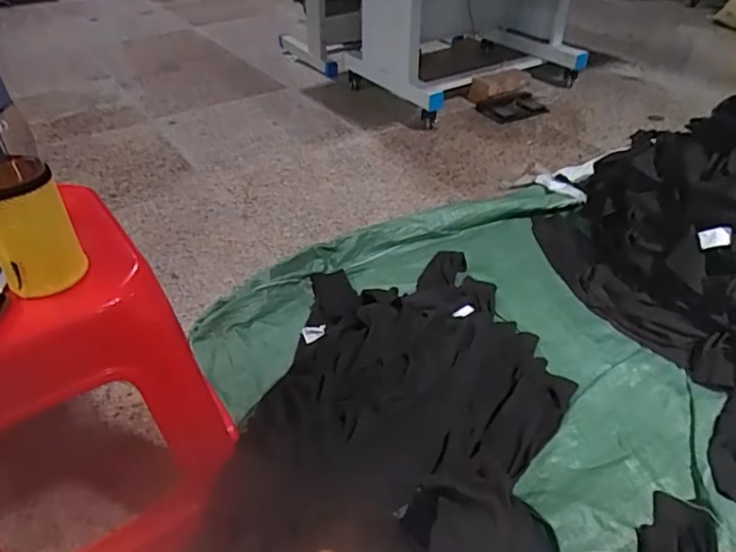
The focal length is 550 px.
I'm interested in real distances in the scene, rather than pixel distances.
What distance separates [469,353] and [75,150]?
4.749 ft

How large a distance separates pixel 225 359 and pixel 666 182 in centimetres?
100.8

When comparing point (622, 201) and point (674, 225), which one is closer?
point (674, 225)

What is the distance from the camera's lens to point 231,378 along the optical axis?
1.076 meters

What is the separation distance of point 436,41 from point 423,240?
1216 millimetres

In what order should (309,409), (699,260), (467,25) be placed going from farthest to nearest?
(467,25), (699,260), (309,409)

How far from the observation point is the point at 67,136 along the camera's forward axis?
5.705 feet

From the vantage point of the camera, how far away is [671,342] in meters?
1.119

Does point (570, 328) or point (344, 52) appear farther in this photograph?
point (344, 52)

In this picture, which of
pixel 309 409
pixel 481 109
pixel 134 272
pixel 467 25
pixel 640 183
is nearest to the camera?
pixel 134 272

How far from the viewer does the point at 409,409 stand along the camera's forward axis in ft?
2.696

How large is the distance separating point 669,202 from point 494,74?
1.113 metres

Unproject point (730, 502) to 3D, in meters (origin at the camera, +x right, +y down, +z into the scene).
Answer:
(0.571, 0.357, 0.880)

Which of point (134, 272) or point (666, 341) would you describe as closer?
point (134, 272)

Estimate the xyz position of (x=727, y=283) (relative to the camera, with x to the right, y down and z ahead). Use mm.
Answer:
(686, 15, 1067)

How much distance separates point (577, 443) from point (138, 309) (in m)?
0.765

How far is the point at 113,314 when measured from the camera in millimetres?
569

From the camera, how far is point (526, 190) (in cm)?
154.6

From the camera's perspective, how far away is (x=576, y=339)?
1167mm

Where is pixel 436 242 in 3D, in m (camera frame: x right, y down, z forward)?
(0.173, -0.086, 1.402)

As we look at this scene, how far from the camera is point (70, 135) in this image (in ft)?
5.697

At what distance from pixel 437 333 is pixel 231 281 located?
1.827 feet

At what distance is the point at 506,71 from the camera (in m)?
2.132
